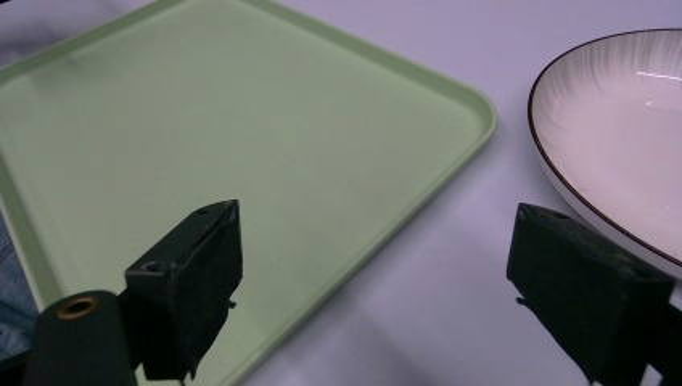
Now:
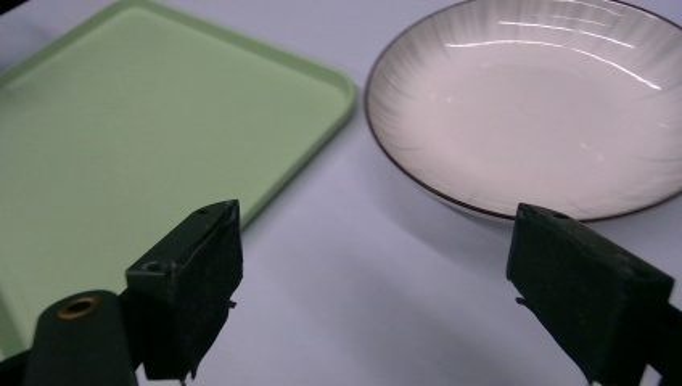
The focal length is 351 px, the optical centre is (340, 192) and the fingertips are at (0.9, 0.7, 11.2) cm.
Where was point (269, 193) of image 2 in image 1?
[397, 220]
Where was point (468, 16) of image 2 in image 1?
[630, 48]
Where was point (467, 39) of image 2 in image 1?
[622, 74]
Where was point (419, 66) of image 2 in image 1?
[569, 97]
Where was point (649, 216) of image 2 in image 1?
out of view
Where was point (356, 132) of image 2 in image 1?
[495, 162]
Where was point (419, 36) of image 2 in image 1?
[574, 63]
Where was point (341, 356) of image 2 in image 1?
out of view
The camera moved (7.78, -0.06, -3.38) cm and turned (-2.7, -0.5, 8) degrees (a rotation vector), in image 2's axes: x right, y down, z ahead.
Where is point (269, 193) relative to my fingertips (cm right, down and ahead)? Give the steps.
In image 1: (397, 220)
Lens distortion: small
Corrected for the turn = (397, 220) rotated by (2.7, 0.5, -8) degrees = (402, 195)
Parallax in x = 402 - 269 = 133 px
Pixels from centre = 402 - 340 = 62 px
Depth = (focal length * move right - pixels from centre * move ahead) / parallax = (351 * 7.78 - 62 * (-3.38)) / 133 = (2730.78 - (-209.56)) / 133 = 2940.34 / 133 = 22.1 cm
Right of the camera = (x - centre x) * depth / focal length = (269 - 340) * 22.1 / 351 = -4.5 cm
Down from the camera = (y - centre y) * depth / focal length = (193 - 192) * 22.1 / 351 = 0.1 cm
From the fingertips = (right, down, depth) - fingertips = (-4.5, 0.1, 22.1) - (0.9, 0.7, 11.2) = (-5.4, -0.6, 10.9) cm
Is that point where the fingertips would close? no
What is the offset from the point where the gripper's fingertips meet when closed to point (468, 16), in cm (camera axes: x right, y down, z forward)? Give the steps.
In image 1: (630, 48)
Lens distortion: small
Corrected for the turn = (630, 48) rotated by (2.7, 0.5, -8) degrees = (617, -14)
Parallax in x = 617 - 468 = 149 px
Pixels from centre = 617 - 340 = 277 px
Depth = (focal length * move right - pixels from centre * move ahead) / parallax = (351 * 7.78 - 277 * (-3.38)) / 149 = (2730.78 - (-936.26)) / 149 = 3667.04 / 149 = 24.6 cm
Right of the camera = (x - centre x) * depth / focal length = (468 - 340) * 24.6 / 351 = 9.0 cm
Down from the camera = (y - centre y) * depth / focal length = (16 - 192) * 24.6 / 351 = -12.3 cm
From the fingertips = (right, down, depth) - fingertips = (9.0, -12.3, 24.6) - (0.9, 0.7, 11.2) = (8.1, -13.0, 13.4) cm
Is that point where the fingertips would close? no
